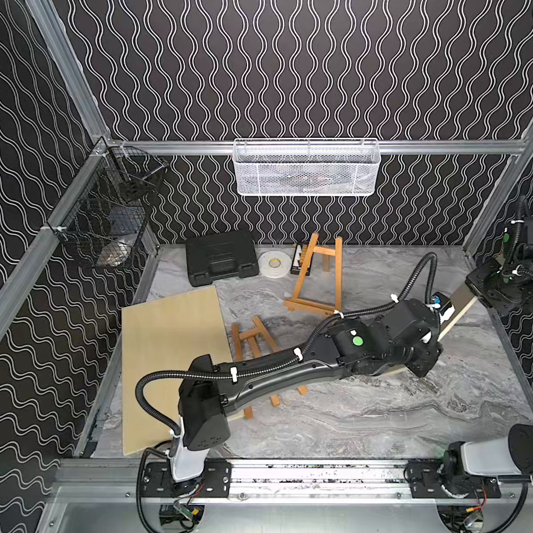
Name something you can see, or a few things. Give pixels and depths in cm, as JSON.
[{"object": "white tape roll", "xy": [272, 264], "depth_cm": 117.9}, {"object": "small black tray box", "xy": [294, 269], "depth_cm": 114.3}, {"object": "black plastic tool case", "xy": [209, 258], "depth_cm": 112.0}, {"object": "white wire mesh basket", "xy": [323, 164], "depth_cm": 61.1}]
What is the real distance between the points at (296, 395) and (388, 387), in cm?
25.4
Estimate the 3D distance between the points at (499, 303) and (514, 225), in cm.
16.6
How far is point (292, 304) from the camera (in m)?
1.02
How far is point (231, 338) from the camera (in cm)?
98.5
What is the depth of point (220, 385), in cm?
44.8
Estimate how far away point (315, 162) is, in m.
0.61
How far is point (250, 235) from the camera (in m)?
1.20
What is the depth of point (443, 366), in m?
0.94
